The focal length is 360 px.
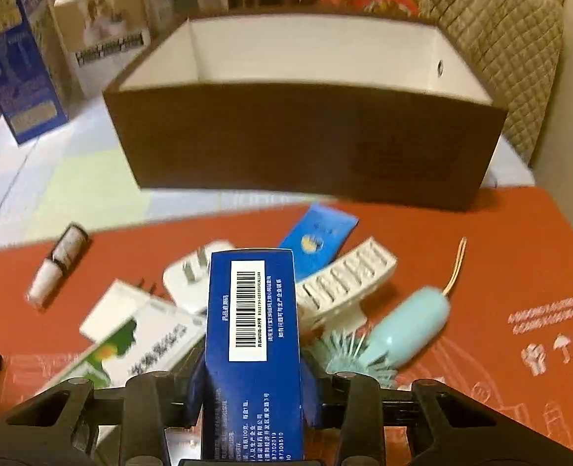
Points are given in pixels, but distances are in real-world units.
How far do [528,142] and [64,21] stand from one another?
3.264 feet

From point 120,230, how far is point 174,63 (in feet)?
0.754

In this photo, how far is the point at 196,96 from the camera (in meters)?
0.271

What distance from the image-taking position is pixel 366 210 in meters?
0.336

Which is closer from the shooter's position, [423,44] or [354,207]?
[354,207]

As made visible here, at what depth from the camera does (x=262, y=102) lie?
27.2 centimetres

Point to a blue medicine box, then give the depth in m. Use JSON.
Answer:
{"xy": [250, 319], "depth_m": 0.131}

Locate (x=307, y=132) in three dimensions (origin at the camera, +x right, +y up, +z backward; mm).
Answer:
(17, 81, -290)

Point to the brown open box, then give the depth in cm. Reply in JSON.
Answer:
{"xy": [302, 146], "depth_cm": 30.2}

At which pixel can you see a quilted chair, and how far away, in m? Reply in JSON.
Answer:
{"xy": [495, 37], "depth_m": 0.594}

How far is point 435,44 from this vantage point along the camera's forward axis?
419mm

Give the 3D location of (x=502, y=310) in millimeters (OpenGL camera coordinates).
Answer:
(178, -58, -260)

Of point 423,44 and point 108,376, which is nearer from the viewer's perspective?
point 108,376

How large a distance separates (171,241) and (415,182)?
0.223m

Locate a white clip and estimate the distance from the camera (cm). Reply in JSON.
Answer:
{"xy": [344, 279], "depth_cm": 23.5}

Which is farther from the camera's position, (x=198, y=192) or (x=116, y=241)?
(x=198, y=192)

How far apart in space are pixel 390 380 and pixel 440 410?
5.51 inches

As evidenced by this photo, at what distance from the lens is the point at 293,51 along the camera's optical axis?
1.521ft

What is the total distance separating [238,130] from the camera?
295mm

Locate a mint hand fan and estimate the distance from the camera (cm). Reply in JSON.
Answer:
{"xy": [391, 329], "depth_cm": 22.5}

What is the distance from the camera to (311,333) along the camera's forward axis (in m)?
0.223

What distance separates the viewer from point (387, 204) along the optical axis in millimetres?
340
